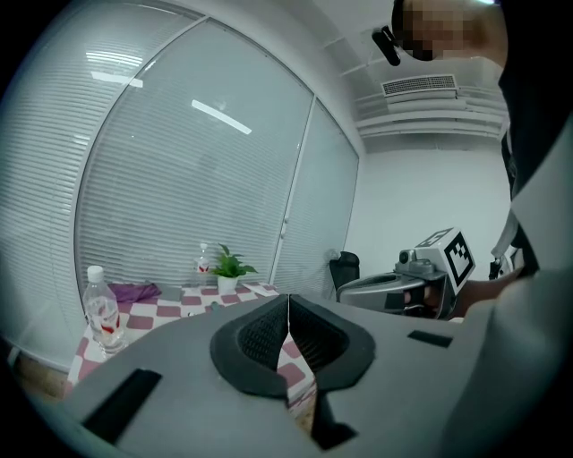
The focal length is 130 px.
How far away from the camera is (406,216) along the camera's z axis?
4.254 feet

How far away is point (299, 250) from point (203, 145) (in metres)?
0.958

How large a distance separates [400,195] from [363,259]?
939 millimetres

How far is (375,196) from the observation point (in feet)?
5.077

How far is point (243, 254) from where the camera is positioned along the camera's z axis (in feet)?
2.523

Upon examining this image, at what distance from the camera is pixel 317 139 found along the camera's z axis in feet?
3.555

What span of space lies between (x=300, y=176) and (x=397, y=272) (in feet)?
3.118

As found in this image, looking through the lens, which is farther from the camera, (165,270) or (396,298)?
(165,270)

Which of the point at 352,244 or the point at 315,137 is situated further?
the point at 352,244

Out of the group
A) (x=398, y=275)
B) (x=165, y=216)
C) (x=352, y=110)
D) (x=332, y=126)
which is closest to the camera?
(x=398, y=275)

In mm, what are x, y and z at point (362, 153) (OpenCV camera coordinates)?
(1120, -1125, 1734)

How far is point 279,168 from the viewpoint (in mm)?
859

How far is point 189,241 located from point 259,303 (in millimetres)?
656

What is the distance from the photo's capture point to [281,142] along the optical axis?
0.837 m

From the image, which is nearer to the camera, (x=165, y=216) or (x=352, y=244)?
(x=165, y=216)

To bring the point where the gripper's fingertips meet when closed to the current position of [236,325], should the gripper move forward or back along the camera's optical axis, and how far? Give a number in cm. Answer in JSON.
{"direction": "back", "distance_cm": 5.0}

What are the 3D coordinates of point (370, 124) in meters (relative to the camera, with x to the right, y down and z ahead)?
(1.148, -1.441, 1.436)

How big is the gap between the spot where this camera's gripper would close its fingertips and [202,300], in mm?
585

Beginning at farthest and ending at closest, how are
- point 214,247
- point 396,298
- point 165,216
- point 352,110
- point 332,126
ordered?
point 352,110 → point 332,126 → point 214,247 → point 165,216 → point 396,298

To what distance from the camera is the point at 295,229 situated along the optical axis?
3.412 ft

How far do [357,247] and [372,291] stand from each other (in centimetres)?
165.4

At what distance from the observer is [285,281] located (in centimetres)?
103.5

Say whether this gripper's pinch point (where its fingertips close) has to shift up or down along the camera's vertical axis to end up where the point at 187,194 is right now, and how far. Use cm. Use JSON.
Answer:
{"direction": "up", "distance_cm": 20.8}

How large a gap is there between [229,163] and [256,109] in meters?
0.413

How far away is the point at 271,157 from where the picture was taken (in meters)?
0.807

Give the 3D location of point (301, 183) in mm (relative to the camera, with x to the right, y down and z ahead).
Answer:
(105, -343, 1017)

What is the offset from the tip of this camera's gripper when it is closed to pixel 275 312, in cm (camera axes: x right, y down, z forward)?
(-1.7, 0.6, -2.4)
